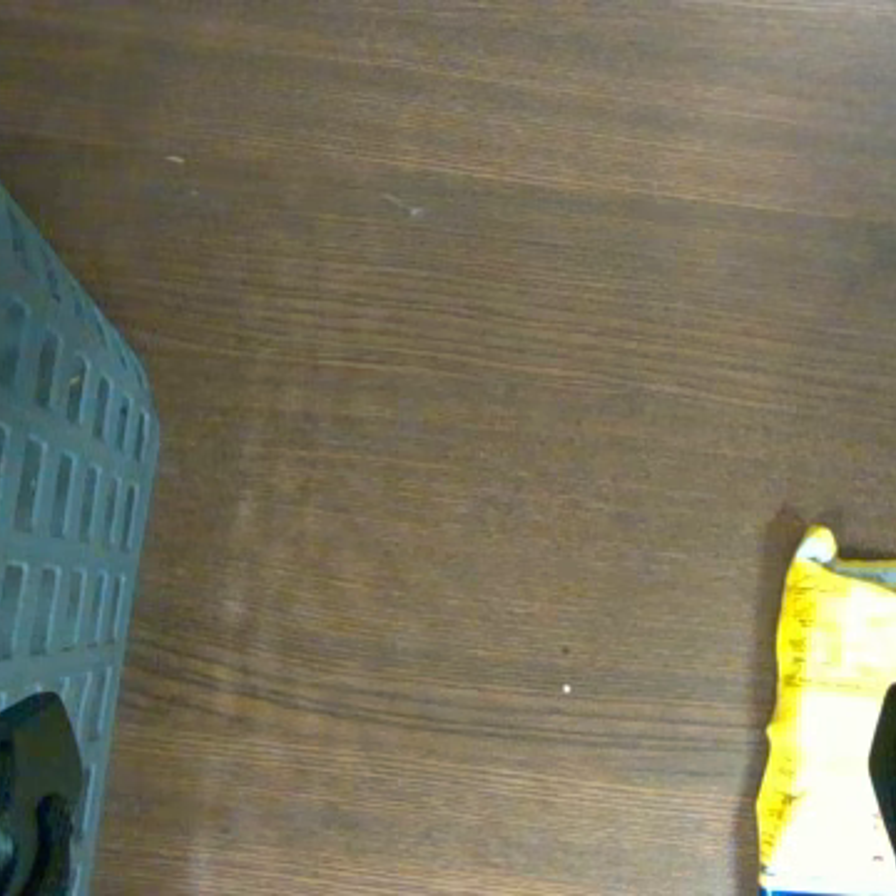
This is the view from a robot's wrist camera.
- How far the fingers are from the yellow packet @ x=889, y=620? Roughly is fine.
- That's about 12 in.
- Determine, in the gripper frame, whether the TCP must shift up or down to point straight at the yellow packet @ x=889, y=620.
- Go down.
